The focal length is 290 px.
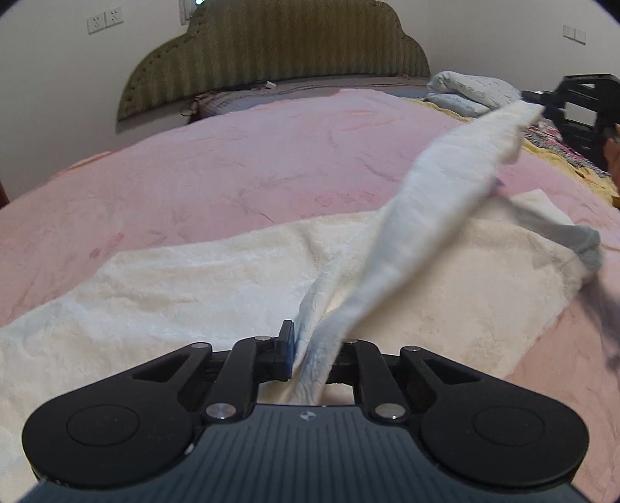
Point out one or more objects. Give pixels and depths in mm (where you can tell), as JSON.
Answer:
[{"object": "green padded headboard", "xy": [271, 50], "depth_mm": 1176}, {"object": "yellow blanket", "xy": [577, 171]}, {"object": "taut strip", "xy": [446, 194]}, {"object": "pink bedspread", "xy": [233, 163], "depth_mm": 402}]

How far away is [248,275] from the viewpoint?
0.724ft

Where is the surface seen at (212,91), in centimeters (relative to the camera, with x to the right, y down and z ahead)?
(-45.0, -80.4, 115.7)

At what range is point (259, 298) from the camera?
206 mm

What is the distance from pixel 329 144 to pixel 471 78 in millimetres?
815

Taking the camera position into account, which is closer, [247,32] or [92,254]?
[92,254]

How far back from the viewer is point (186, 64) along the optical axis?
101.7 centimetres

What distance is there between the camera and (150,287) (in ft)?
0.66

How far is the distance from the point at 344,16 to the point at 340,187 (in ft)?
5.17

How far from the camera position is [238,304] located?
20.0 centimetres

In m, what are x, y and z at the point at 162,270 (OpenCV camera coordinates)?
(-0.117, 0.008, 0.216)

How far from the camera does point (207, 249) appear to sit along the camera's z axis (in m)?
0.24

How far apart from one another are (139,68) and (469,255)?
140.9cm

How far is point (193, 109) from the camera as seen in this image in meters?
1.09

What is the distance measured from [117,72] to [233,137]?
3.324 ft

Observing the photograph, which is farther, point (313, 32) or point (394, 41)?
point (394, 41)

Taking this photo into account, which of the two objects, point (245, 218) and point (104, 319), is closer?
point (104, 319)

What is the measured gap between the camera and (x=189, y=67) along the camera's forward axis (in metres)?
1.03
